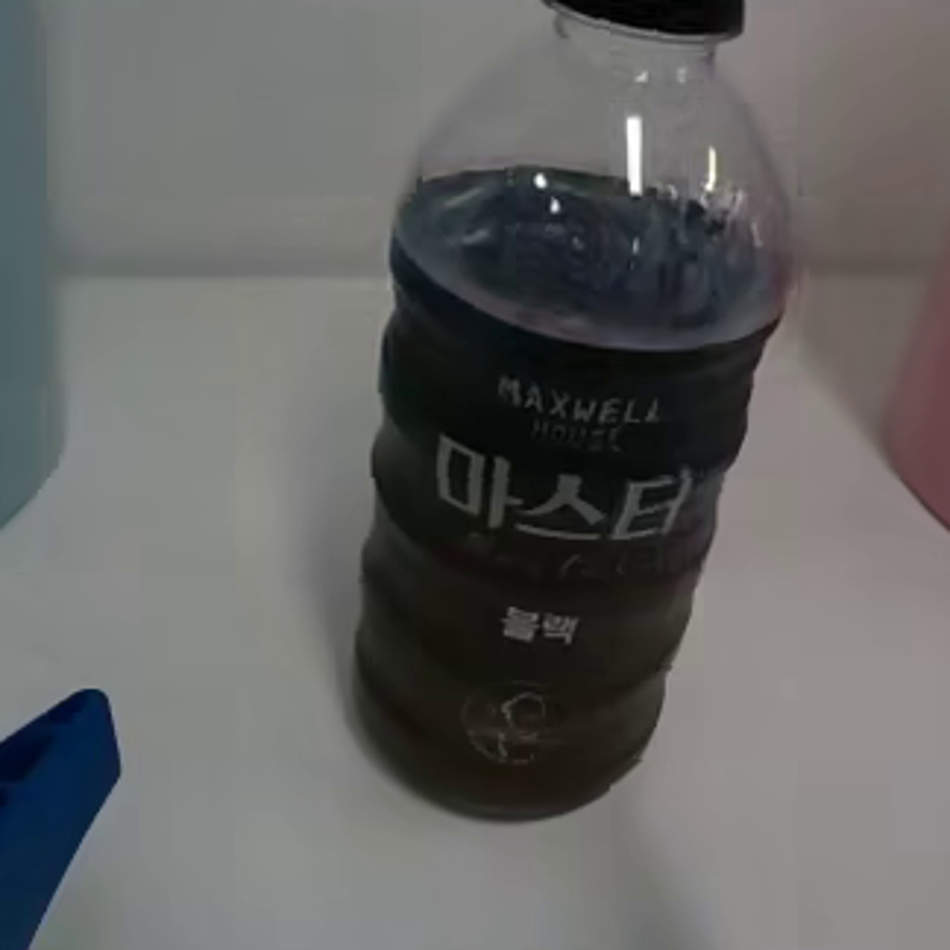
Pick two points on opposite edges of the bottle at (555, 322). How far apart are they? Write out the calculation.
Actual size: about 6.2 cm
Endpoints: (392, 273), (751, 382)
Size in the image = sqrt((751 - 392)^2 + (382 - 273)^2) = 375 px
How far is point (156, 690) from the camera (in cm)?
25.6
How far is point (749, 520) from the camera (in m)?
0.347
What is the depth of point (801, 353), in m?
0.437
